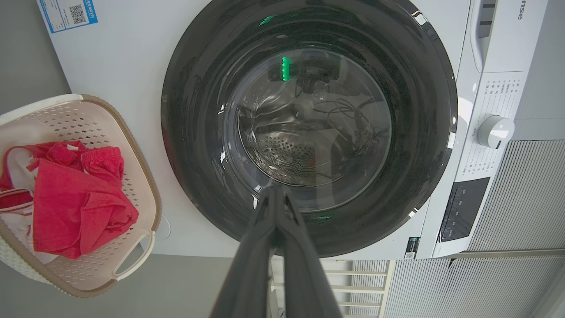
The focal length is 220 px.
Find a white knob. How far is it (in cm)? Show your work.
Location: (495, 133)
Endpoints: (479, 127), (511, 136)
Size in the image = √((511 − 479)² + (136 − 127)²) = 33 px
Actual size ≈ 5.1 cm
Distance from the camera = focal length × actual size / size in the image = 220 × 5.1 / 33 = 34.0 cm
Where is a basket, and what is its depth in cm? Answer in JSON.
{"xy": [69, 117], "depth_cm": 33.2}
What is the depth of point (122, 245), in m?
0.377
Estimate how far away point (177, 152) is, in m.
0.353
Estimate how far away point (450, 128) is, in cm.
28.7
